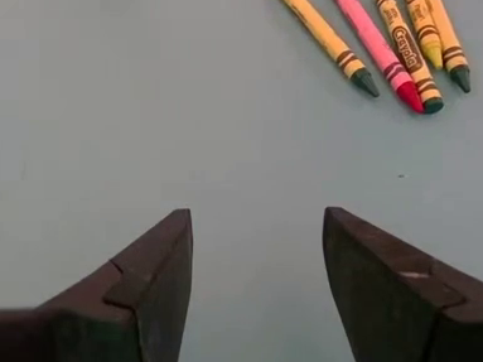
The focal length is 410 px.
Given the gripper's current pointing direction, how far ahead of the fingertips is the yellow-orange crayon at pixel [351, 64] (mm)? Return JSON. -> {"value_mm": 90}
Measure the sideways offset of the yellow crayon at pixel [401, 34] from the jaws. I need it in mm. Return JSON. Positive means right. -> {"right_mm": 76}
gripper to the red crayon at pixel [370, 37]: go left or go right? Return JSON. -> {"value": "right"}
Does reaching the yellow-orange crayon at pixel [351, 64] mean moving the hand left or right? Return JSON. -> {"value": "right"}
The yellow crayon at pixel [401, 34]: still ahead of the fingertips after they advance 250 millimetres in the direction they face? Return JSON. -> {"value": false}
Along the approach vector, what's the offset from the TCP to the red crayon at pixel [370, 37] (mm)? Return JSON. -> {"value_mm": 106}
